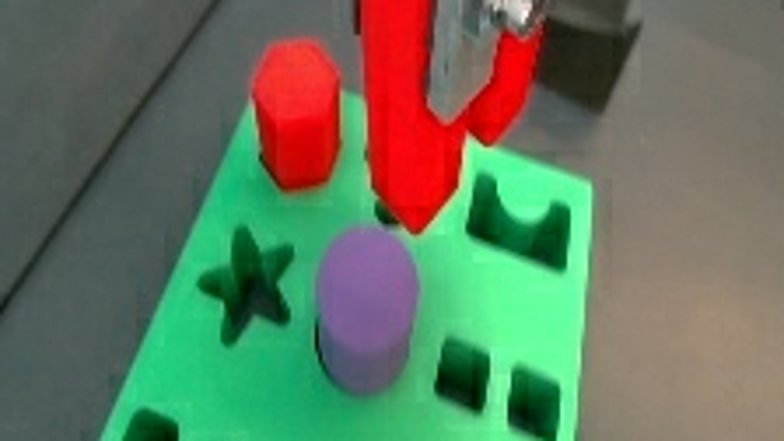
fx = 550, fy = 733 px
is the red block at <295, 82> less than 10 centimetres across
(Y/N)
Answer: Y
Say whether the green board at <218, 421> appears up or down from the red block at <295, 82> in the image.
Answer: down
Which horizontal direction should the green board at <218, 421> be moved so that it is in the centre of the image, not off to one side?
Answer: right
